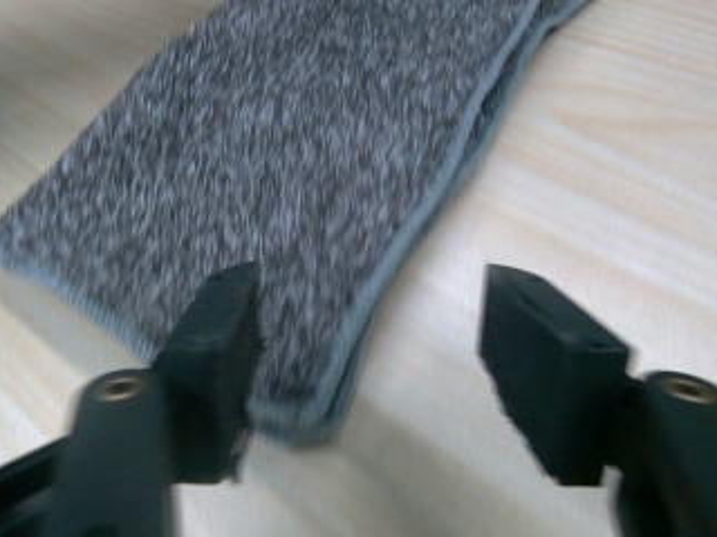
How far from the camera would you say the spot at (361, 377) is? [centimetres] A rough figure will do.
Approximately 14 cm.

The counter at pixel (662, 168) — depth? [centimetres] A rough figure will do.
18 cm, roughly.

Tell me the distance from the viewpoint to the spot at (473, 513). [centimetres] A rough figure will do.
It's roughly 12 cm from the lens.

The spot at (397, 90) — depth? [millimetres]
That's 197 mm.

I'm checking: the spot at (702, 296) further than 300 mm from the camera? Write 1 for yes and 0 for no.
0

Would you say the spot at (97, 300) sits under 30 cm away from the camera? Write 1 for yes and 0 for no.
1

